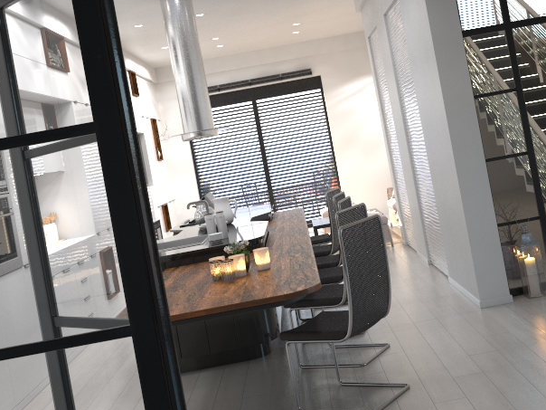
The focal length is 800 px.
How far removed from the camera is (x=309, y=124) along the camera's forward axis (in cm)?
1469

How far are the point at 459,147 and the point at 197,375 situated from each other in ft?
8.52

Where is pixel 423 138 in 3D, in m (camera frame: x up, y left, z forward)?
(0.63, -1.43, 7.52)

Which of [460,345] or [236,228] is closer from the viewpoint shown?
[460,345]

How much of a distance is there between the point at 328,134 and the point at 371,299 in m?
10.4

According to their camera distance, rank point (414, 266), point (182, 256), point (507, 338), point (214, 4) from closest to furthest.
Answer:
point (507, 338)
point (182, 256)
point (414, 266)
point (214, 4)

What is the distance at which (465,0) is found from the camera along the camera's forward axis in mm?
6251

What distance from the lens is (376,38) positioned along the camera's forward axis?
9.48 metres

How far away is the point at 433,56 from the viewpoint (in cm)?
617

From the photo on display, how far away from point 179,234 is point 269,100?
781cm

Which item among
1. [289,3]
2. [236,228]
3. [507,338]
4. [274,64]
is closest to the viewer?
[507,338]

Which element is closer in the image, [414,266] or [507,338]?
[507,338]

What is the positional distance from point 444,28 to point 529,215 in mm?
1645

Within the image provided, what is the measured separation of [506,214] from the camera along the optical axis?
6364 millimetres

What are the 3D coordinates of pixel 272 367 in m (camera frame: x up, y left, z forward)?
(-1.12, 0.00, 5.69)

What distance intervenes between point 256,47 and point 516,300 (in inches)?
347

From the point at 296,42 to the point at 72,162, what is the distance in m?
12.7

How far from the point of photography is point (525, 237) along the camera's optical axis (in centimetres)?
620

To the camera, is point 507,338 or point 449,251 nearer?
point 507,338

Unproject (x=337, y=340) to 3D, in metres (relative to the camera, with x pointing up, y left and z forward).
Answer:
(-0.73, -0.35, 4.39)

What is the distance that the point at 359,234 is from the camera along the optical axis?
14.6 feet

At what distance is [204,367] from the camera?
6020 mm

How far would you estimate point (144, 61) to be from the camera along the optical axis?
43.5 ft
